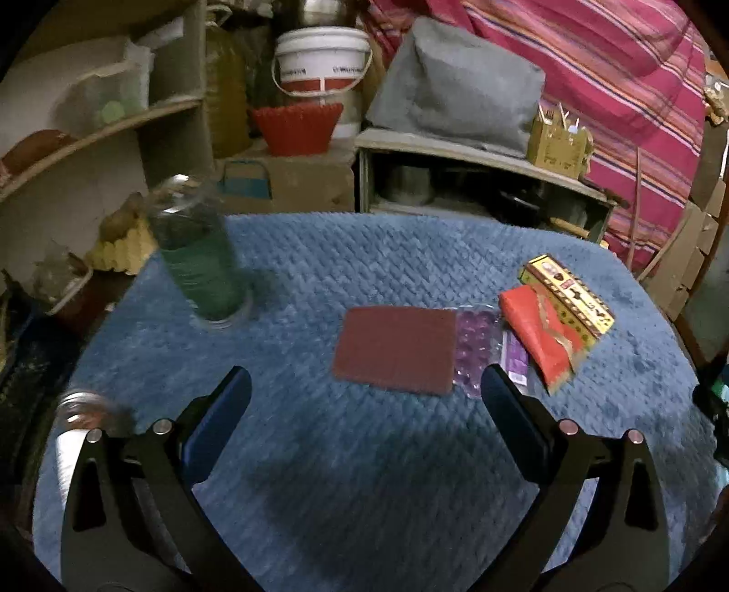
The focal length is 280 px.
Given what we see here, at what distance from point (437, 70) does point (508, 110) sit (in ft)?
0.69

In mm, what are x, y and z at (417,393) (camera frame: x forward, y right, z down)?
(184, 37, 72)

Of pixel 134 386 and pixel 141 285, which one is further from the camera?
pixel 141 285

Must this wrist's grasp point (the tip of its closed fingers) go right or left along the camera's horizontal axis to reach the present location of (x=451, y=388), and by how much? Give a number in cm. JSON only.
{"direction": "right", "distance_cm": 5.8}

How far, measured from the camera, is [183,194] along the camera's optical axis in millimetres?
142

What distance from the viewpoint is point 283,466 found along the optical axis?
0.14 metres

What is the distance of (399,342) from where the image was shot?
192 millimetres

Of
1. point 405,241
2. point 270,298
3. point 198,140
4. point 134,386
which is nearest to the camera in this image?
point 134,386

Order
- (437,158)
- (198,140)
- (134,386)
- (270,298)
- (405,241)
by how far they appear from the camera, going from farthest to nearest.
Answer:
(437,158), (198,140), (405,241), (270,298), (134,386)

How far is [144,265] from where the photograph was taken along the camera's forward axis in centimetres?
28.5

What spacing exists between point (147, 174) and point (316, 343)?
2.487 ft

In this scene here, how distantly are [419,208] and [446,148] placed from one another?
0.21 meters

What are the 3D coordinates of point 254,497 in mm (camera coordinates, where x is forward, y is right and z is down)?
(122, -64, 122)

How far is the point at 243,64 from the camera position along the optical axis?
568 millimetres

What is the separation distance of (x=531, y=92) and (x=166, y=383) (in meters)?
0.89

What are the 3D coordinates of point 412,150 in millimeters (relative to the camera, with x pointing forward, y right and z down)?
(599, 113, -330)

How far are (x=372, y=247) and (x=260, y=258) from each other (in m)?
0.12

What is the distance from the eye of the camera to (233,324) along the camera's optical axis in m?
0.22

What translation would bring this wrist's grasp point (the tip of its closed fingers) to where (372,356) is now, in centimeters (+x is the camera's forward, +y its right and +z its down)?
(6.0, 0.6, 1.1)

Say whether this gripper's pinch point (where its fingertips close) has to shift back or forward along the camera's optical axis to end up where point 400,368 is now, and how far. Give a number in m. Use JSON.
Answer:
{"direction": "forward", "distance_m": 0.052}

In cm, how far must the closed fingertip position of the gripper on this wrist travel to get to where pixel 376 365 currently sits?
5.9

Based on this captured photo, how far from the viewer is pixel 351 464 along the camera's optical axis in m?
0.14

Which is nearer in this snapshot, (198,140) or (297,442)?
(297,442)

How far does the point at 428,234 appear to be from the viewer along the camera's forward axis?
318 mm

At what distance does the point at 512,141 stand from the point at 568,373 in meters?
0.66

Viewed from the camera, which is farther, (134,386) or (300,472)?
(134,386)

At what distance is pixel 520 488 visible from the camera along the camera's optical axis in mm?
125
